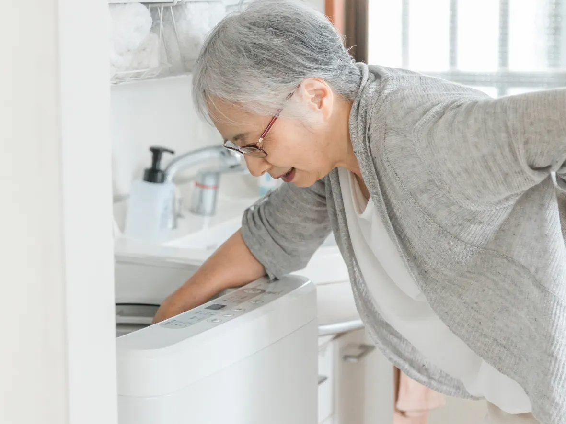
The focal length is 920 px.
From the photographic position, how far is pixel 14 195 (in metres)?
0.84

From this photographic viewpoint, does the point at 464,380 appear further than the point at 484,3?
No

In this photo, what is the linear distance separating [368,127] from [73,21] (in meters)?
0.53

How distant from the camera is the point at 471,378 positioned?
54.9 inches

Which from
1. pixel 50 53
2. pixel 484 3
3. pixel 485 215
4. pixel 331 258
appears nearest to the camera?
pixel 50 53

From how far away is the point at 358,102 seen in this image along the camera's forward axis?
1.25 meters

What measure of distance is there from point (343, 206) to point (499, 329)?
308 mm

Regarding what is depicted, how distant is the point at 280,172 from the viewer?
4.31 ft

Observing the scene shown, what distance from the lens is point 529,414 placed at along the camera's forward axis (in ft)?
4.52

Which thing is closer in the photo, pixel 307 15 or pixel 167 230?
pixel 307 15

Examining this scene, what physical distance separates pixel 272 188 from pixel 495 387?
1018 millimetres

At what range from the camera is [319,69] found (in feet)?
4.04

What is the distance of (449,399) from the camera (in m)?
2.50

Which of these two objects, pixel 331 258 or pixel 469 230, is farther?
pixel 331 258

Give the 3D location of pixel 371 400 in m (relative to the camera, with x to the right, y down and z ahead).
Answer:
(0.17, 0.37, 1.81)

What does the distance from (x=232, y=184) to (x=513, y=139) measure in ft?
4.57

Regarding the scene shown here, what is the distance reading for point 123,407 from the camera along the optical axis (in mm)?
1103

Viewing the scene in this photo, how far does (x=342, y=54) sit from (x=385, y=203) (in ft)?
0.71

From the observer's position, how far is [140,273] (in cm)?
164

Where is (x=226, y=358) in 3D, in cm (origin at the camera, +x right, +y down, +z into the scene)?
(-7, 19, 120)

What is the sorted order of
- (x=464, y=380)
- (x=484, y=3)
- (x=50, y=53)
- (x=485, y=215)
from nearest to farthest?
(x=50, y=53)
(x=485, y=215)
(x=464, y=380)
(x=484, y=3)

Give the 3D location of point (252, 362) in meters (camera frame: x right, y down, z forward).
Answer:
(-0.04, 0.20, 1.26)

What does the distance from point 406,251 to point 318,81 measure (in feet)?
0.87
